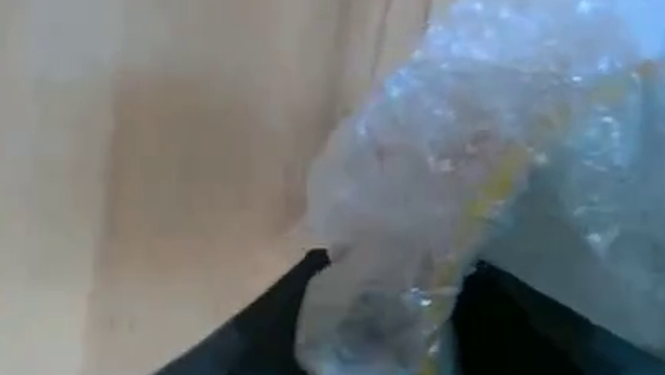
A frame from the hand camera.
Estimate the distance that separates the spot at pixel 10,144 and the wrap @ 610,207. 13.1cm
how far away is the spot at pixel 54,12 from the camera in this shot 10.1cm
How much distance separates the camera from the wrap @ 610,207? 12.8cm
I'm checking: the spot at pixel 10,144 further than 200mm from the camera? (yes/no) no
